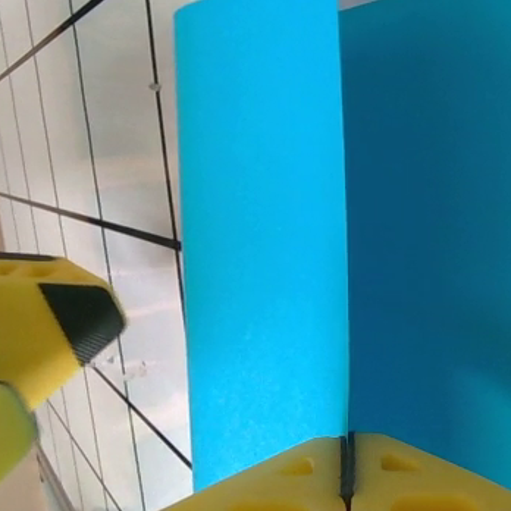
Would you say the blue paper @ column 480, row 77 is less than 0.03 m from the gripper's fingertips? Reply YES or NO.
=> NO
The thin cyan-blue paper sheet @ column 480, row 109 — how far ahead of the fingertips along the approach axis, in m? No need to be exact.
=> 0.03
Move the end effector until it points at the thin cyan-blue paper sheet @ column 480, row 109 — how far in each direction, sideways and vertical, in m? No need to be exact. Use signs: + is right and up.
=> [0.02, 0.05]
